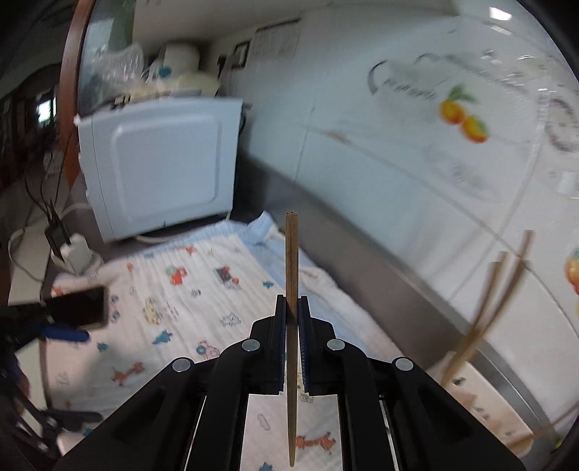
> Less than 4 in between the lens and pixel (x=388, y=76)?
no
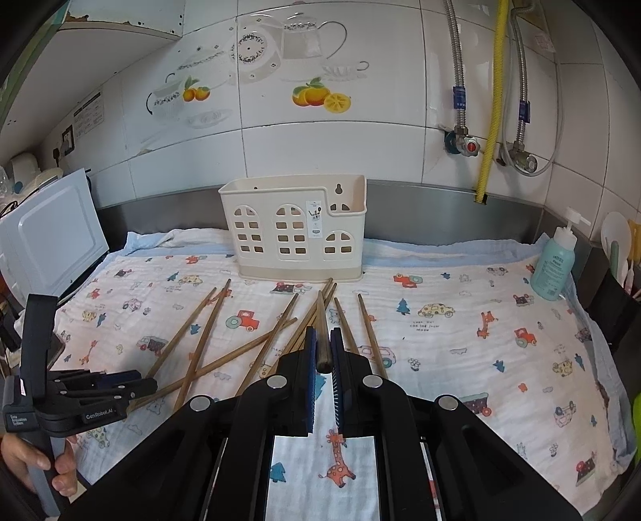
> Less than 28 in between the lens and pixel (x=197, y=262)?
yes
